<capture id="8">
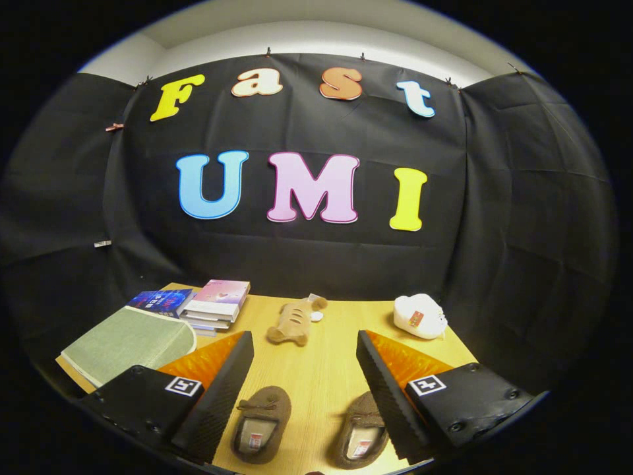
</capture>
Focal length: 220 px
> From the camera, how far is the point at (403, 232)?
85.5cm
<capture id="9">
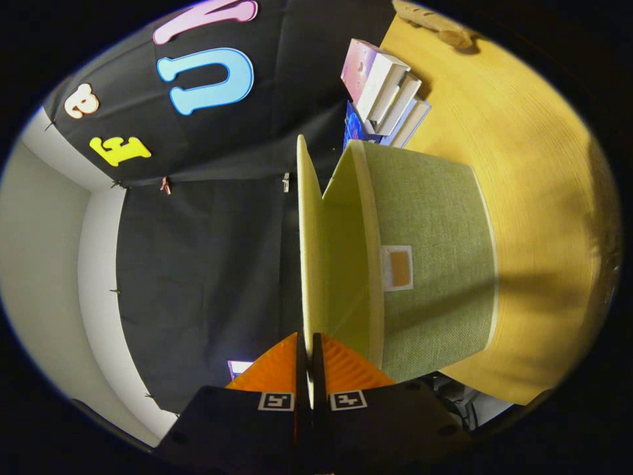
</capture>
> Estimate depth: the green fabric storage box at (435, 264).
17.5cm
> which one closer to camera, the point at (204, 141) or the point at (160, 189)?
the point at (204, 141)
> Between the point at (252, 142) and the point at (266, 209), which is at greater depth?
the point at (266, 209)
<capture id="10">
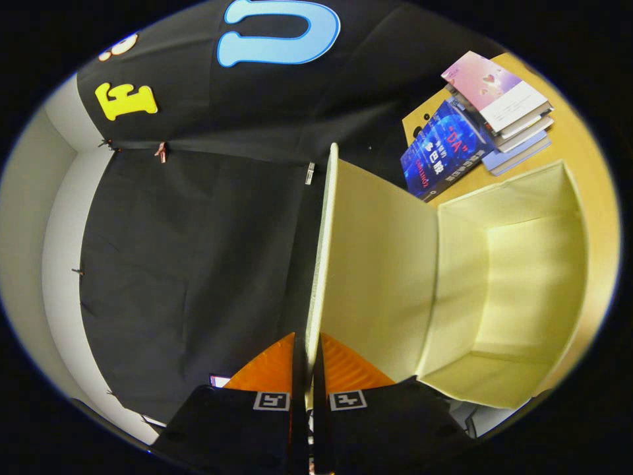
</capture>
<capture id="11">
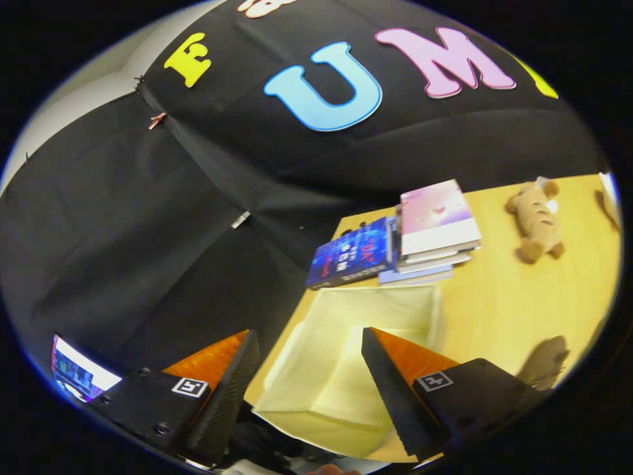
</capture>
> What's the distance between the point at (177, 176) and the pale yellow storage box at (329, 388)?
103.8cm
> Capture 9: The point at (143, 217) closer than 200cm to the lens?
yes
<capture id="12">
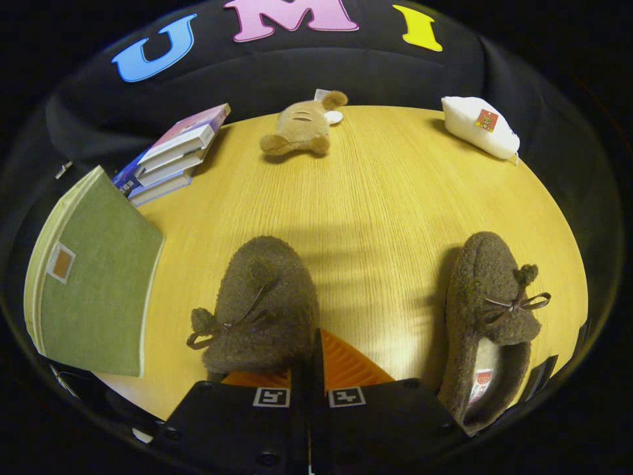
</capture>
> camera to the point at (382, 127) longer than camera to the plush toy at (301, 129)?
yes
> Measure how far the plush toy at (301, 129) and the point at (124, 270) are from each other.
35.3cm
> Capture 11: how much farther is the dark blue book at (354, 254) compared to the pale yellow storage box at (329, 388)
24.1cm
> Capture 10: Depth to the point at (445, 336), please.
22.8cm
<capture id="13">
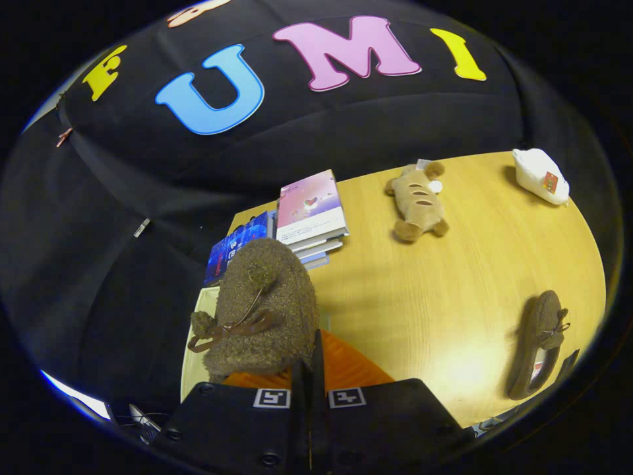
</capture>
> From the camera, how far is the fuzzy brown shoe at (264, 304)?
11.8cm
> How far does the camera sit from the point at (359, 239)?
50.9cm
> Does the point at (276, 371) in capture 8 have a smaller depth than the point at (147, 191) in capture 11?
yes
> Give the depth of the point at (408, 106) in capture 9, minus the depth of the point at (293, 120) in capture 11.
-34.7cm
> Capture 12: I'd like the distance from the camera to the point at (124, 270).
19.2cm
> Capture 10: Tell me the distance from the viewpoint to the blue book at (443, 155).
38.1cm
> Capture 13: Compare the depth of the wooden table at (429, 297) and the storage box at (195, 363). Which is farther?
the wooden table
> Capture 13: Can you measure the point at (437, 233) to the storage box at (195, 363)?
54.6cm
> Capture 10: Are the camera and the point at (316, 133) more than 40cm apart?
yes
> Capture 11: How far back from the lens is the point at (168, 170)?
76.5cm
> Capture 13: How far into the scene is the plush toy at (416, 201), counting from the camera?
42.3cm
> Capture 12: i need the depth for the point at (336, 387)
7.2cm
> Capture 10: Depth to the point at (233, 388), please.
6.9cm
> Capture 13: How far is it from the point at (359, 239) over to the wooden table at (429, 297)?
22.9cm
